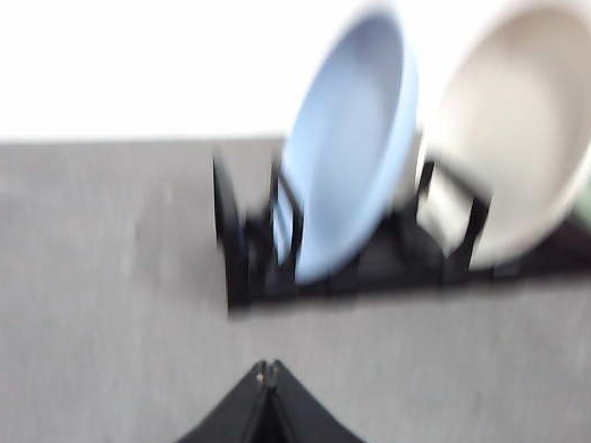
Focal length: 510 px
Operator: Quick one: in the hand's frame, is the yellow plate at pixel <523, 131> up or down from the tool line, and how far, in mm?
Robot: 32 mm up in the tool frame.
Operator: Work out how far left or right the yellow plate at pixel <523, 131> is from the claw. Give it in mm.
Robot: Estimate: 207 mm to the right.
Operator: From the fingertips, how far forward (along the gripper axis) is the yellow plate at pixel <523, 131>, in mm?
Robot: 331 mm forward.
